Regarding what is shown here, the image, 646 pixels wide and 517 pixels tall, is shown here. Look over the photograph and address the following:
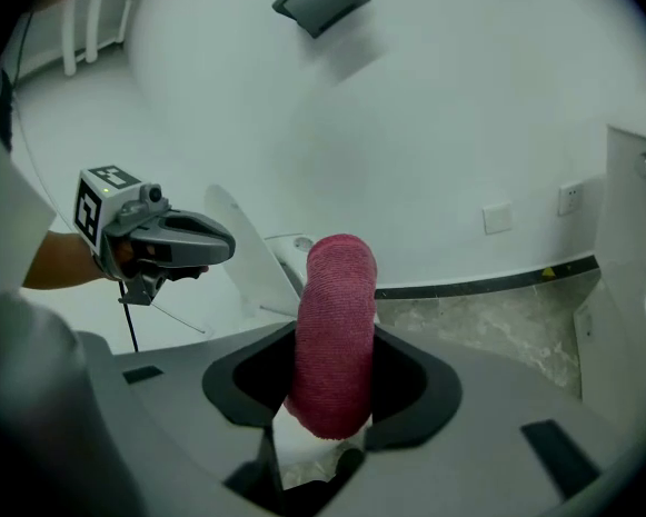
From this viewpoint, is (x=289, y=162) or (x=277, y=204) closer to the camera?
(x=289, y=162)

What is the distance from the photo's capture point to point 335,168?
470 millimetres

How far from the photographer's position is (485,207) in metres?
0.33

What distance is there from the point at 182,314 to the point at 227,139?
0.91m

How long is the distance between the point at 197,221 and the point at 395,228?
534mm

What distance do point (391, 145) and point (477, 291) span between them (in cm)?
65.2

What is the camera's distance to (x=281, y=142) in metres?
0.48

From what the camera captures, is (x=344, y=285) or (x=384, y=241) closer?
(x=344, y=285)

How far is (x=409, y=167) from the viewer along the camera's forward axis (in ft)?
1.22

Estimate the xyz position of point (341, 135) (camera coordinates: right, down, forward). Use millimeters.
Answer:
(48, -337, 388)

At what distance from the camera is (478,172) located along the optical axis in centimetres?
28.8

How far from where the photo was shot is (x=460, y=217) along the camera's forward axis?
0.39m

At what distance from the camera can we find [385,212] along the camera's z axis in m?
0.50

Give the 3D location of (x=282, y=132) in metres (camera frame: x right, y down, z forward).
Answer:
(-0.134, -0.398, 0.449)

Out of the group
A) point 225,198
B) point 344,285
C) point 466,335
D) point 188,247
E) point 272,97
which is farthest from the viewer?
point 466,335

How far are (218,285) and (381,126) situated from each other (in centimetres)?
108.3

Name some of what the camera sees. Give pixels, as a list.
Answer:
- lid [244, 262]

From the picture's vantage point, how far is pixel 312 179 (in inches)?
20.93
